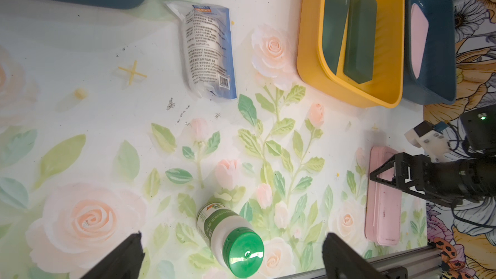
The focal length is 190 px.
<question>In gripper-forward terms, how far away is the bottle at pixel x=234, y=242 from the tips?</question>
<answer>5.5 cm along the approach axis.</answer>
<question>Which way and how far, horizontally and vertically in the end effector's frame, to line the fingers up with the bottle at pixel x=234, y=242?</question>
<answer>It's 0.1 cm left and 7.4 cm down.</answer>
